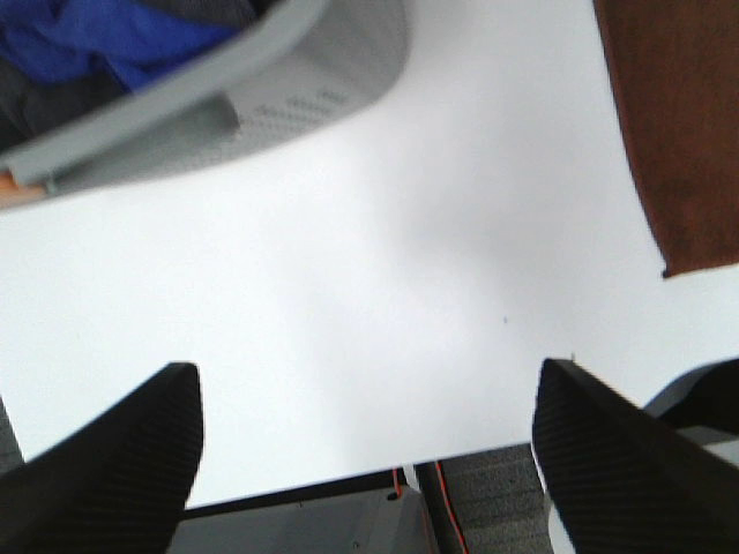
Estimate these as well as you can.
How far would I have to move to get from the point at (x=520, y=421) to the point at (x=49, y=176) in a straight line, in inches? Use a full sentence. The 3D distance between the point at (x=520, y=421) and the point at (x=49, y=176) comes to 10.9 inches.
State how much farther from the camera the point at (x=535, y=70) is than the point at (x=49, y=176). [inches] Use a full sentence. Subtracting the depth of the point at (x=49, y=176) from that of the point at (x=535, y=70) gives 5.8 inches.
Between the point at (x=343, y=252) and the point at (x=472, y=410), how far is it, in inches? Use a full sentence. The direct distance between the point at (x=472, y=410) and the point at (x=343, y=252) works out to 4.8 inches.
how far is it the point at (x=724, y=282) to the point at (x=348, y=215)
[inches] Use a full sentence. Measured point to point, the point at (x=724, y=282) and the point at (x=348, y=215) are 8.2 inches apart.
